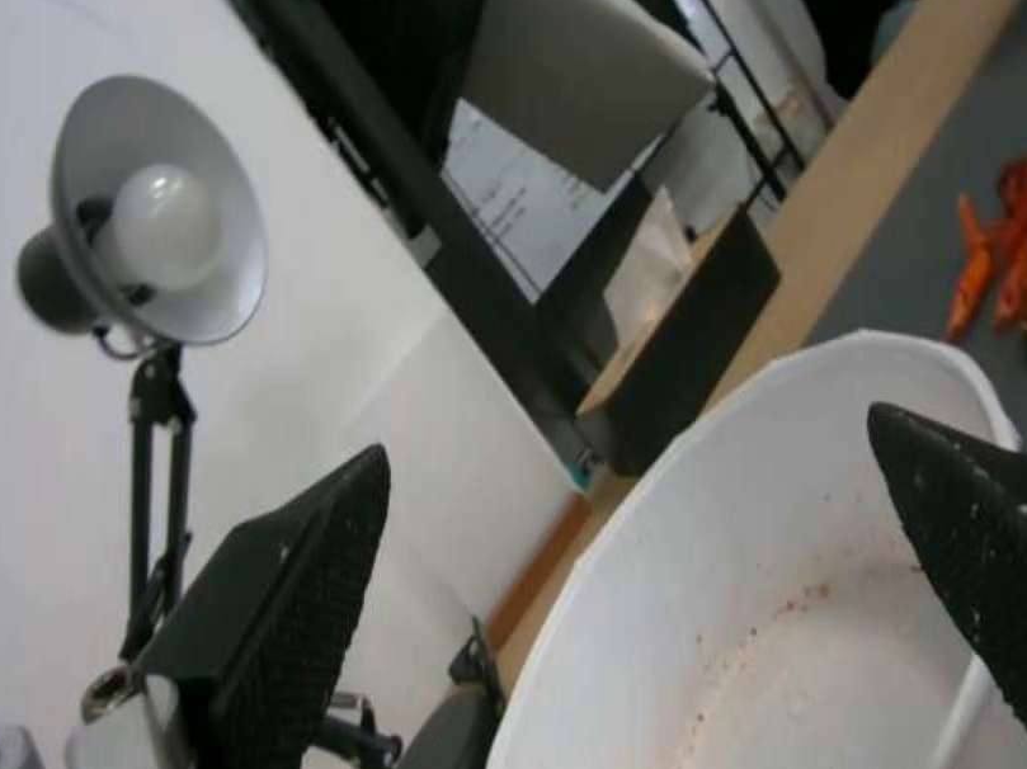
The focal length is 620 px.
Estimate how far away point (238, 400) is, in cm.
66.1
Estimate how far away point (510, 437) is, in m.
0.723
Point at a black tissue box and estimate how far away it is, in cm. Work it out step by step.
Position in the image: (682, 339)
Edge pixels: (658, 319), (725, 368)
Size in the image = √((725 - 658)² + (368 - 319)²) = 83 px
Actual size ≈ 8.3 cm
Distance = focal length × actual size / size in the image = 620 × 8.3 / 83 = 62.0 cm
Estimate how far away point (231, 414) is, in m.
0.661
